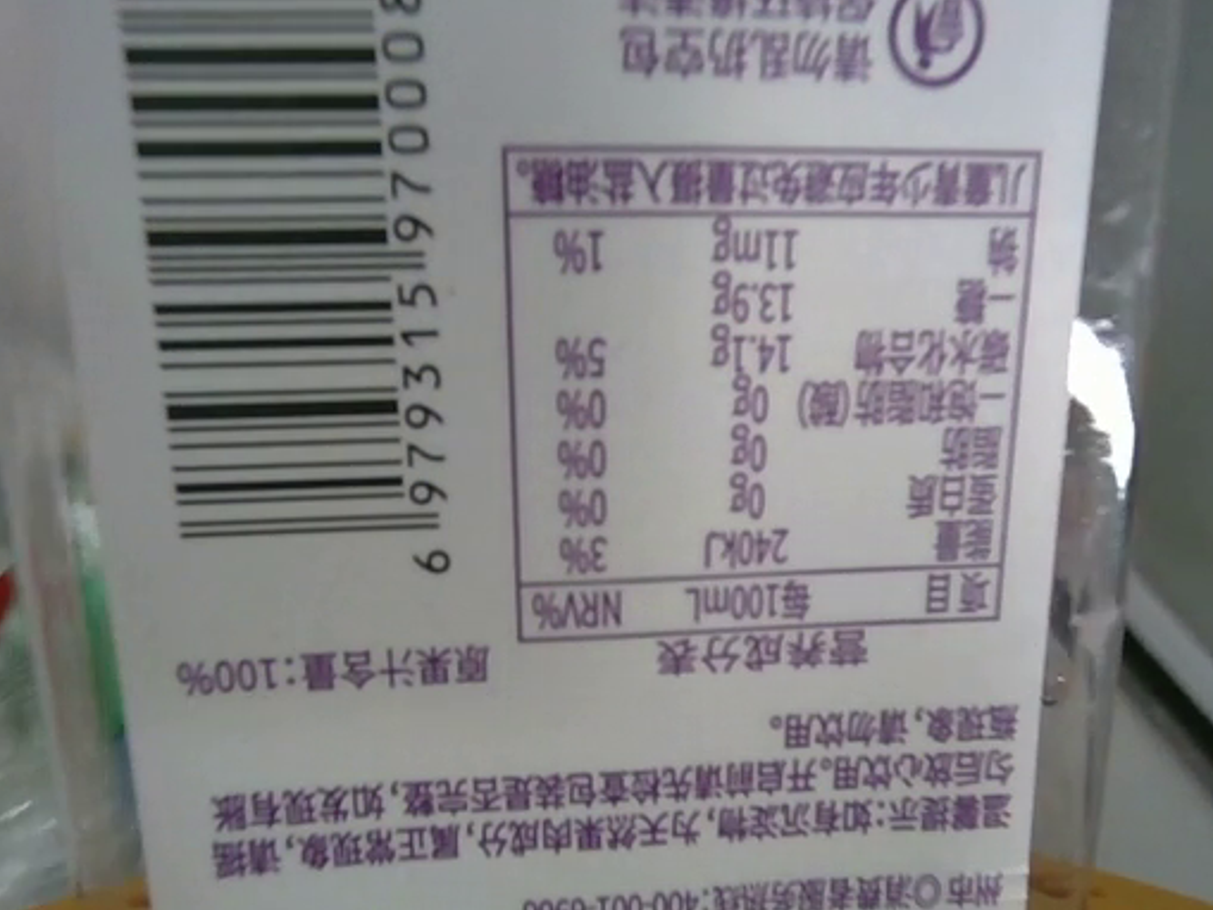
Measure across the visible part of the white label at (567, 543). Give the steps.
Physical size ≈ 5.4 cm
Endpoints: (108, 543), (1052, 543)
Apparent size = 1052 - 108 = 944 px
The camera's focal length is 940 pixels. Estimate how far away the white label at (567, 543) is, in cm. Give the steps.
Distance from the camera = focal length * physical size / apparent size = 940 * 5.4 / 944 = 5.4 cm
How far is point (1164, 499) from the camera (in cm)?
72.8
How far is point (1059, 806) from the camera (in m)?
0.060
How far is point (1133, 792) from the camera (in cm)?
77.5
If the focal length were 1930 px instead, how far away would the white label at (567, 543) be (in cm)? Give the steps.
Distance from the camera = focal length * physical size / apparent size = 1930 * 5.4 / 944 = 11.0 cm
